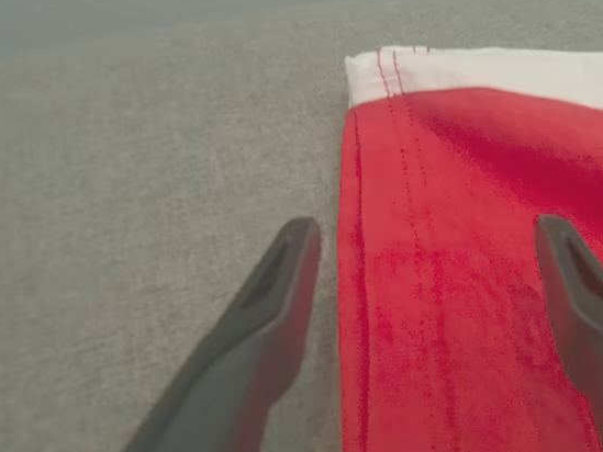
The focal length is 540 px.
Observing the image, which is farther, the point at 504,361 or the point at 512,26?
the point at 512,26

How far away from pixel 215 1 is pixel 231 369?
1.571ft

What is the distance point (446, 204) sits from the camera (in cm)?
14.3

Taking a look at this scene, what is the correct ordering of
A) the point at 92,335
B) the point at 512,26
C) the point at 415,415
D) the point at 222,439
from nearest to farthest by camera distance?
the point at 222,439 → the point at 415,415 → the point at 92,335 → the point at 512,26

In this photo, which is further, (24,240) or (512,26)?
(512,26)

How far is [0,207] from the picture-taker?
0.168 metres

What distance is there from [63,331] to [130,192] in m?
0.043

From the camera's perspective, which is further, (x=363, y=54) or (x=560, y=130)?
(x=363, y=54)

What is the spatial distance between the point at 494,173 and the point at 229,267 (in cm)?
7.6

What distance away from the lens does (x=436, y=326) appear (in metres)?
0.122

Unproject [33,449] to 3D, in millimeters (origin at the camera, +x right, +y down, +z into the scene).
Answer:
(-53, 45, 125)

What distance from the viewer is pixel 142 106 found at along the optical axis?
190mm

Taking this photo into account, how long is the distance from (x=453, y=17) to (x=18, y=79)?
6.35 inches

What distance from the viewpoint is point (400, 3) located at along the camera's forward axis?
8.90 inches

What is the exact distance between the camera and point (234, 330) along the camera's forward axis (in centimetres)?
8.5

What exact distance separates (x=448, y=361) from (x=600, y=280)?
0.046 m

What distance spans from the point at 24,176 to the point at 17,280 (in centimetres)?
3.7

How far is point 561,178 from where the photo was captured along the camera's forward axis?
0.450 ft

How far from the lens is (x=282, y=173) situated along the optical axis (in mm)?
165

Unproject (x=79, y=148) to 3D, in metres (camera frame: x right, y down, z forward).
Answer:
(-0.065, -0.024, 0.180)

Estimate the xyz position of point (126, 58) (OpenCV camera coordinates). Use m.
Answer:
(-0.061, -0.061, 0.210)

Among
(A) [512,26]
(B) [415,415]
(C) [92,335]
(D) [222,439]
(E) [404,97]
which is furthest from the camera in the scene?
(A) [512,26]

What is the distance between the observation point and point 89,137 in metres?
0.183
